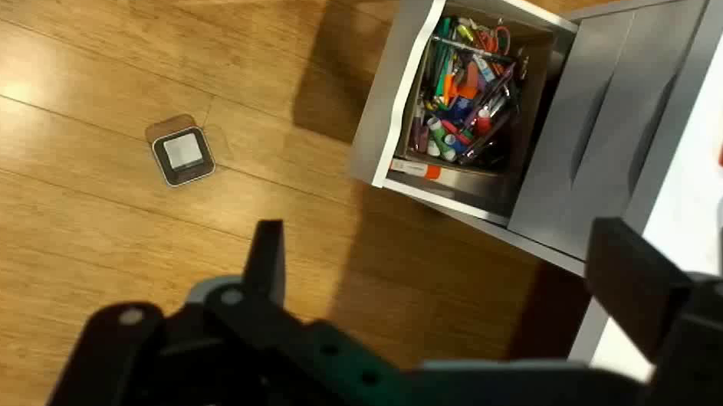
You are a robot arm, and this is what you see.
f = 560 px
The lowest drawer at (391, 86) and pixel (389, 240): which of them is farther from the lens? Format: JSON
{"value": "pixel (389, 240)"}
How far into the scene is pixel (681, 83), counting from the camera, in centimeters? Format: JSON
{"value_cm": 63.7}
Checking: how far is pixel (653, 144) from my camera right now, in centimeters? Format: JSON
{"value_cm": 65.2}
